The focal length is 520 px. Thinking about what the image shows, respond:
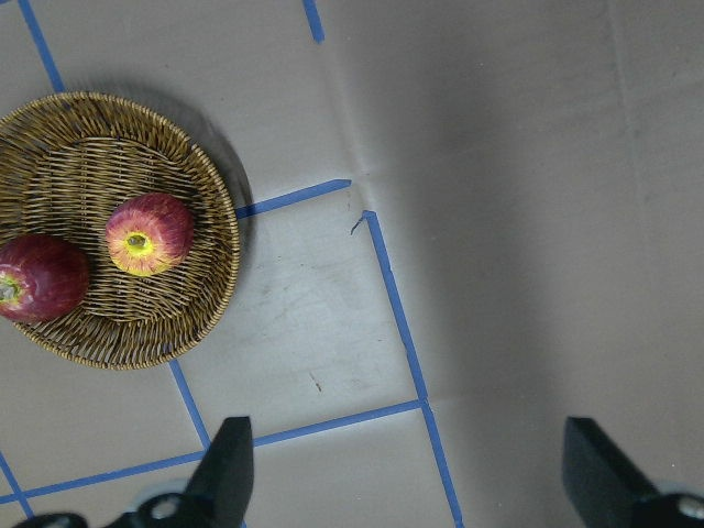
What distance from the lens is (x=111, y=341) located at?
1.630 ft

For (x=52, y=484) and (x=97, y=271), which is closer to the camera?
(x=97, y=271)

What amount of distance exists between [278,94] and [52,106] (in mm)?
187

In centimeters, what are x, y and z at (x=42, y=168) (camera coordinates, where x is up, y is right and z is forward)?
(8.6, -29.0, 46.5)

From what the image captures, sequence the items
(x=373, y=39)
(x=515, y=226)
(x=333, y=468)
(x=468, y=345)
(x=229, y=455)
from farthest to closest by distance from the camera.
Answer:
(x=333, y=468)
(x=468, y=345)
(x=515, y=226)
(x=373, y=39)
(x=229, y=455)

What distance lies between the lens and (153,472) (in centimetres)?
56.3

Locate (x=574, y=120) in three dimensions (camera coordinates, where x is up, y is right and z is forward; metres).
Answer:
(0.123, 0.183, 0.441)

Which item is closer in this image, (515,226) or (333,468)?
(515,226)

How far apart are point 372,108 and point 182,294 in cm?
24.9

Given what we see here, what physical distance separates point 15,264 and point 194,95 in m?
0.204

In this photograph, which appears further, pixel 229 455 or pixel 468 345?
pixel 468 345

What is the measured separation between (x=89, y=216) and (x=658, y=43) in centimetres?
51.8

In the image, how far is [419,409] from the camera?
527 millimetres

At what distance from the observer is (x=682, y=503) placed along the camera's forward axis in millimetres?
99

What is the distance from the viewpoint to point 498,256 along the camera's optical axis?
47.8cm

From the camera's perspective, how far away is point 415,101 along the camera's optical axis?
44.2cm

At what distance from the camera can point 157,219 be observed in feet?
1.348

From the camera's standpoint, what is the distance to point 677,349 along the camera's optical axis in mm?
497

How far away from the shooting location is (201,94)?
448 millimetres

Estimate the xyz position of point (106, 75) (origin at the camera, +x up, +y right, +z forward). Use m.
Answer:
(0.164, -0.222, 0.446)

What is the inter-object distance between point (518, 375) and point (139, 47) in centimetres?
46.2

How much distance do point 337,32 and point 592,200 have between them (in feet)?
0.876

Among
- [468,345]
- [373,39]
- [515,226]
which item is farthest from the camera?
[468,345]
